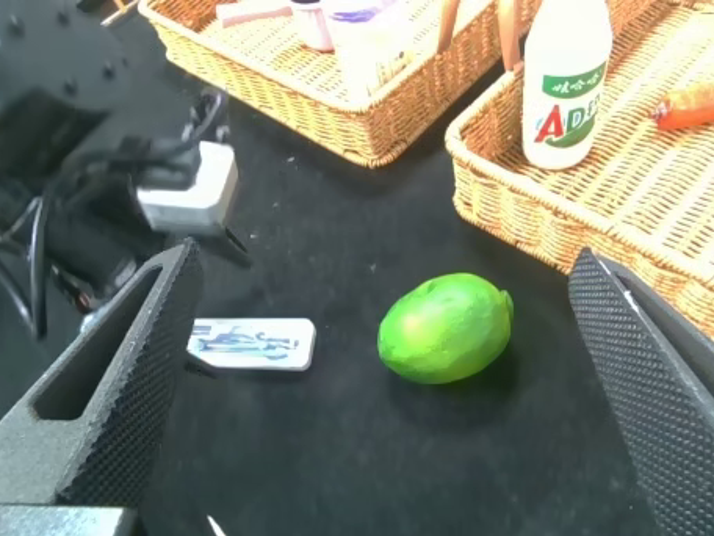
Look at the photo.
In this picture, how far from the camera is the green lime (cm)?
28.8
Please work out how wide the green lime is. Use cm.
5.8
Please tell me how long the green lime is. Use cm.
8.3
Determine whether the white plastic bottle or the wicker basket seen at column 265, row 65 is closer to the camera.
white plastic bottle
